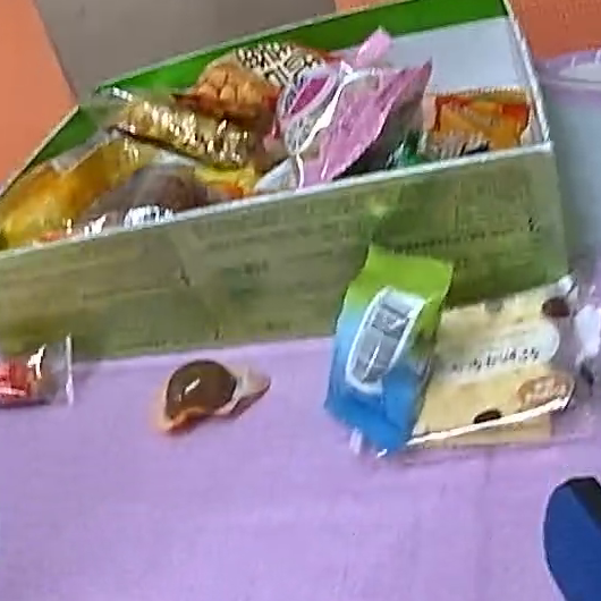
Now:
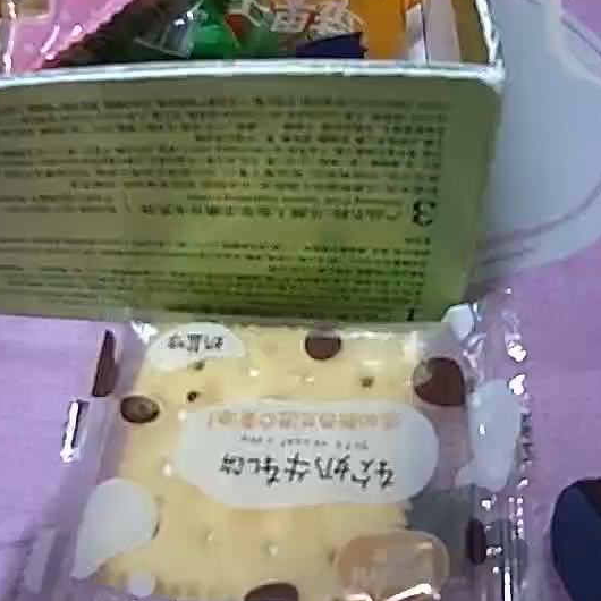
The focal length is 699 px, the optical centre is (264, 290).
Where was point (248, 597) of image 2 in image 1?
[475, 420]
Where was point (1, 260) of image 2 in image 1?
[313, 295]
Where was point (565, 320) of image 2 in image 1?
out of view
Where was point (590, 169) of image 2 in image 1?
out of view
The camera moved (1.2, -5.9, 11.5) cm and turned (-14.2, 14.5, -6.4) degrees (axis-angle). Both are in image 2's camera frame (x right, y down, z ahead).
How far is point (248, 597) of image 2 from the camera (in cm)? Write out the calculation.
In image 1: (475, 420)
Lens distortion: too large to triangulate
Depth ≈ 10.7 cm
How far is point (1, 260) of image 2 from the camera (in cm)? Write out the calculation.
In image 1: (313, 295)
Lens distortion: too large to triangulate
Depth ≈ 14.4 cm
